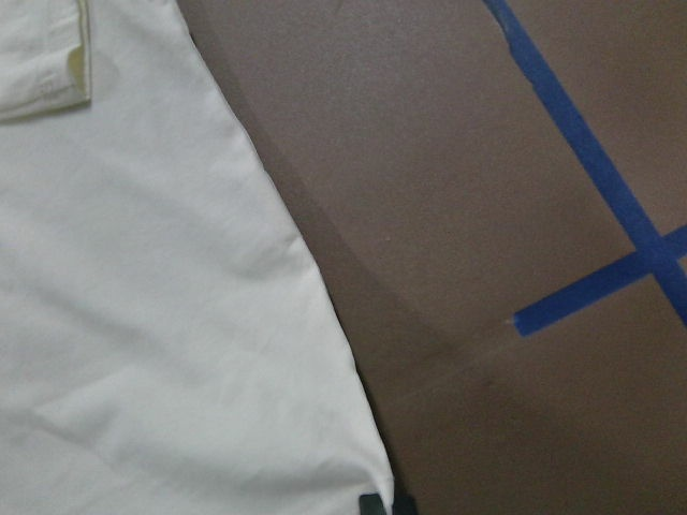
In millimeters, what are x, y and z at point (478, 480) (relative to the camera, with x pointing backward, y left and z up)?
(-187, -50, -85)

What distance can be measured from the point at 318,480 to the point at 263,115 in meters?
0.157

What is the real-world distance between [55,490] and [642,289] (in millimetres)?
258

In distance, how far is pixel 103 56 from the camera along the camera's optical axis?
246 millimetres

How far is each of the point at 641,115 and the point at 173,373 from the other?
0.217 m

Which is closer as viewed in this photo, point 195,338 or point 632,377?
point 632,377

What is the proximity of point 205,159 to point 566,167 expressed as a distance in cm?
15.4

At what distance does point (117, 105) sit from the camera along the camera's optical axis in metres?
0.240

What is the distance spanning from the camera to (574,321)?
0.188 metres

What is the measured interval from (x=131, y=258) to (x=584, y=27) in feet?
0.716

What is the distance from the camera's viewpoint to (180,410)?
20.8cm

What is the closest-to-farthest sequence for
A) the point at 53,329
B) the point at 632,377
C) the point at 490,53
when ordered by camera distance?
the point at 632,377 < the point at 490,53 < the point at 53,329

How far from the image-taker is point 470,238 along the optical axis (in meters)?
0.200

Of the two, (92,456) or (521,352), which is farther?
(92,456)

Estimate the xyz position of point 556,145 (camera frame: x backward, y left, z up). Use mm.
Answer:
(-198, -84, 44)

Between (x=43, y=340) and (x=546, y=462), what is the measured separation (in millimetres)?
222

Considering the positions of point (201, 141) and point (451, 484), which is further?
point (201, 141)

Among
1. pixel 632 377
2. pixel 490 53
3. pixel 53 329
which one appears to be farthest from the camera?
pixel 53 329

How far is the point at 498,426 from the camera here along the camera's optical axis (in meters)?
0.189

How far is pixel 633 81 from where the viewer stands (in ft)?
0.642

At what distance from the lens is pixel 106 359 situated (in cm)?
22.1

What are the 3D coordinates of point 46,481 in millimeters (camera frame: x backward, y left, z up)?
(-219, 132, -100)

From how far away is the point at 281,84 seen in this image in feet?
0.741
